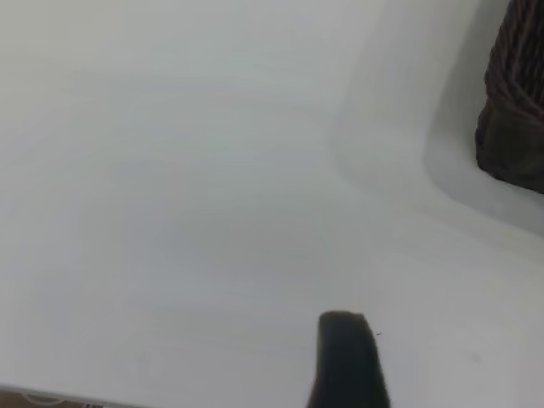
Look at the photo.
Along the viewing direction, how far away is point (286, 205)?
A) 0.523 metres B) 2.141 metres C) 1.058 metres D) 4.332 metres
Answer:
A) 0.523 metres
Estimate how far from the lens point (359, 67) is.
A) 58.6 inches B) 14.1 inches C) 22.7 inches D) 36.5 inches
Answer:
C) 22.7 inches
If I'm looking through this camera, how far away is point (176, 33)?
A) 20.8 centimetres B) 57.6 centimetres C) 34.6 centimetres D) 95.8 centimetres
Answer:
B) 57.6 centimetres
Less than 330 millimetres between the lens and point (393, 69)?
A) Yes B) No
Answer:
B) No
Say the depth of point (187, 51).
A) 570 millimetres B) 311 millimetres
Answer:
A) 570 millimetres
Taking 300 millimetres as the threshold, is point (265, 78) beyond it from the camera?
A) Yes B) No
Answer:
A) Yes
